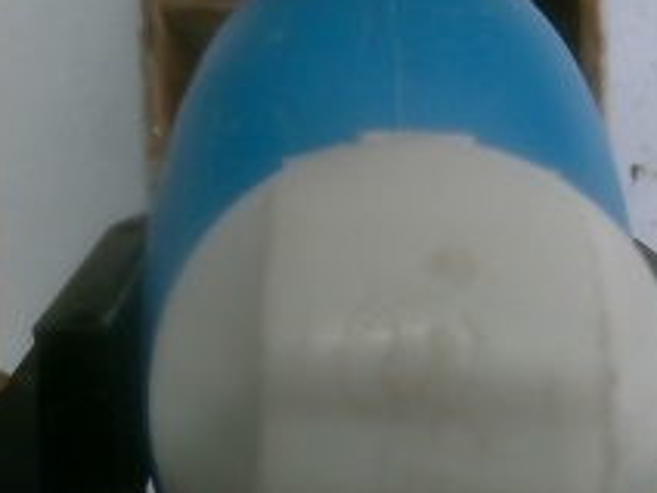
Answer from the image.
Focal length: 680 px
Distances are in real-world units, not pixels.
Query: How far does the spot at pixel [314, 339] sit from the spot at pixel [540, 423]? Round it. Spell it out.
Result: Two centimetres.
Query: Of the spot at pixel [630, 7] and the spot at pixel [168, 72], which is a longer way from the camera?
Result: The spot at pixel [630, 7].
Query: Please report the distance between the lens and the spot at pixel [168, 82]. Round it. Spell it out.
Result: Fifteen centimetres.
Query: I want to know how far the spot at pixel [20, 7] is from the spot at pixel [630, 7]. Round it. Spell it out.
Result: Twenty-eight centimetres.
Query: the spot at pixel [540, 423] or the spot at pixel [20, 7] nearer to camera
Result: The spot at pixel [540, 423].
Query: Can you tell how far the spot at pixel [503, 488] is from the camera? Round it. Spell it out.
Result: Five centimetres.
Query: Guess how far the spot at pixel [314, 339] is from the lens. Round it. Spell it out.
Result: Five centimetres.
